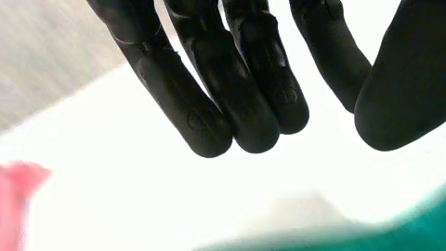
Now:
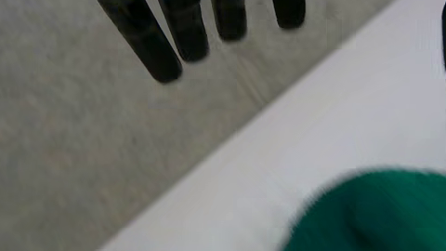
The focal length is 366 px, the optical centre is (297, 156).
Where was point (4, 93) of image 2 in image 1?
out of view
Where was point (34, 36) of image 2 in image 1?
out of view
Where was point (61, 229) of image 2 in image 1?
out of view
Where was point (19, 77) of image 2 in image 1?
out of view
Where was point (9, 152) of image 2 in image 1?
out of view
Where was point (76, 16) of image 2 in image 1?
out of view
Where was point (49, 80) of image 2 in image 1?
out of view
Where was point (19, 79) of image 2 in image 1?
out of view
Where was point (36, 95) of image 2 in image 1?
out of view
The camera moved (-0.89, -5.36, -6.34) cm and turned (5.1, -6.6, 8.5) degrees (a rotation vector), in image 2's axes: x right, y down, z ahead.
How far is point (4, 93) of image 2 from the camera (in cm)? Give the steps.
Match in image 1: out of view, so can't triangulate
Estimated depth ≈ 48.1 cm
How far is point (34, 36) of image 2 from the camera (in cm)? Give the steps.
Match in image 1: out of view, so can't triangulate
Estimated depth ≈ 48.1 cm
